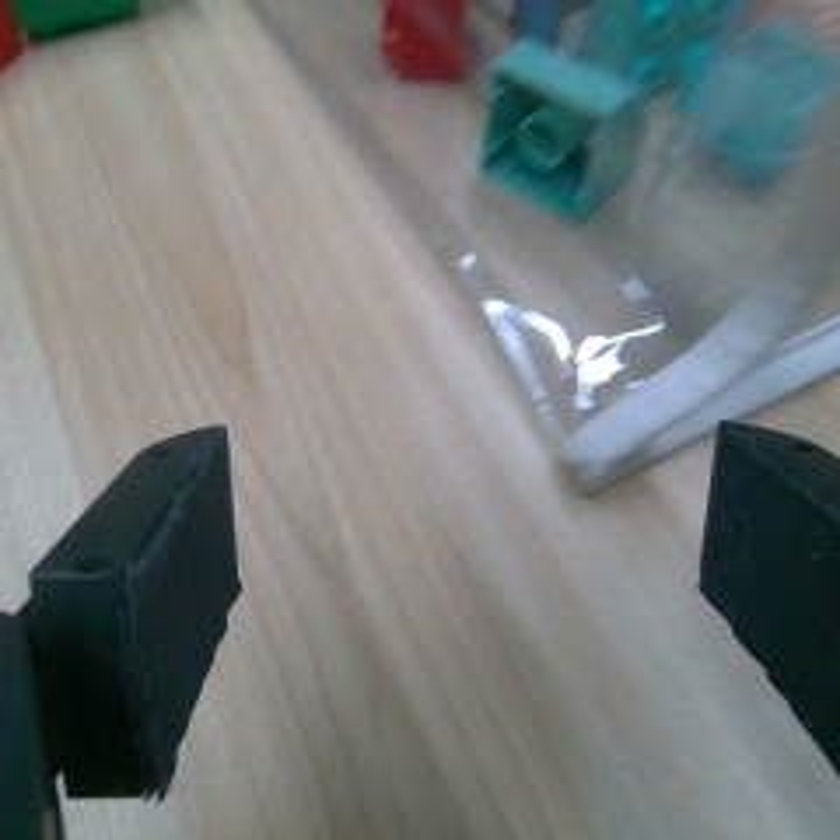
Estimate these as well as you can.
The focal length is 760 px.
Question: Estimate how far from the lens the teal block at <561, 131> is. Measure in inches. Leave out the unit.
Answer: 7.0

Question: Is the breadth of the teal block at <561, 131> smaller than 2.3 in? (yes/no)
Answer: Yes

